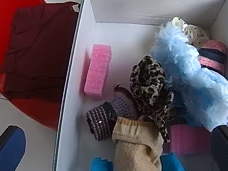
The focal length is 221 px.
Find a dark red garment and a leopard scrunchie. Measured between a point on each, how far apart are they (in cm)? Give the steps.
Dark red garment: pixel (40, 50), depth ~ 62.8 cm
Leopard scrunchie: pixel (151, 89), depth ~ 23.2 cm
Offset in the image plane ~ 27.3 cm
Depth offset = 62.8 - 23.2 = 39.6 cm
Straight-line distance = sqrt(offset in the image plane**2 + depth offset**2) = sqrt(27.3**2 + 39.6**2) = 48.1 cm
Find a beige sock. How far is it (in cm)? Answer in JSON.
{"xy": [138, 150], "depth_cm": 22.5}
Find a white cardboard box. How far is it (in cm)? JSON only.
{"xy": [83, 71], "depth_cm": 30.7}
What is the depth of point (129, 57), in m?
0.345
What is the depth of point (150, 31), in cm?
35.9
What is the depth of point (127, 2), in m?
0.317
